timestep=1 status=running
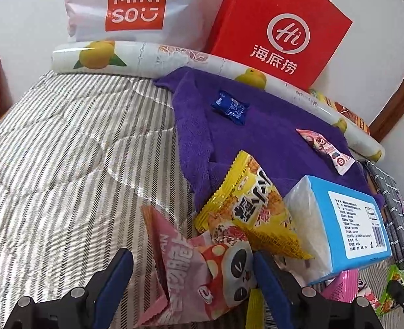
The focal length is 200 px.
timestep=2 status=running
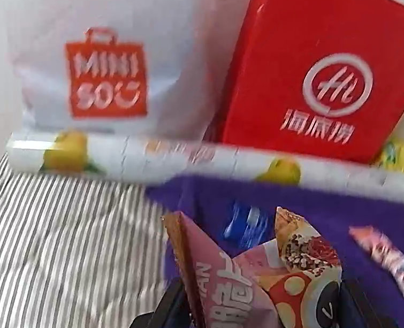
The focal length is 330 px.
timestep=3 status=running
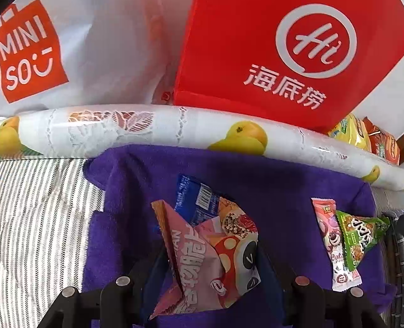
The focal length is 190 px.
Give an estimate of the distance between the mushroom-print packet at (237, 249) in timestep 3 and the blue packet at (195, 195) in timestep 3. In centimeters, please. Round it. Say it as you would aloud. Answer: eight centimetres
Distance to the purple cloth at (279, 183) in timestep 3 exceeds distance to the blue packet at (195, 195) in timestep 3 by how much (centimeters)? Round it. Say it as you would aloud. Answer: three centimetres
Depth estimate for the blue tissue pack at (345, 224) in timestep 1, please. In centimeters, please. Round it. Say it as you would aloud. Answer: fourteen centimetres
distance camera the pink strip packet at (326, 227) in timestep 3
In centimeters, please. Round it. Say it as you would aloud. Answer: nineteen centimetres
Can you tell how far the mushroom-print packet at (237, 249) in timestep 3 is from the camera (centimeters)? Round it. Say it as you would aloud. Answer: ten centimetres
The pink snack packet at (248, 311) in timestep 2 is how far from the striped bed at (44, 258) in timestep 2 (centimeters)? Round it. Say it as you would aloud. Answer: twenty-eight centimetres
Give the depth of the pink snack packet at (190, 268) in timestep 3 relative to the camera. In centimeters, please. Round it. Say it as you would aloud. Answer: nine centimetres
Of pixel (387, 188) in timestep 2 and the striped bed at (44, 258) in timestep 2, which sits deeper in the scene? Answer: pixel (387, 188) in timestep 2
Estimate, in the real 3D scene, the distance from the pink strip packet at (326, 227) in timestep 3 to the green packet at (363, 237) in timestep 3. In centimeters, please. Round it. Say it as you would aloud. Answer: five centimetres
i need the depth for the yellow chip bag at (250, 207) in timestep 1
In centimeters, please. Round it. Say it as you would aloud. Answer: fourteen centimetres
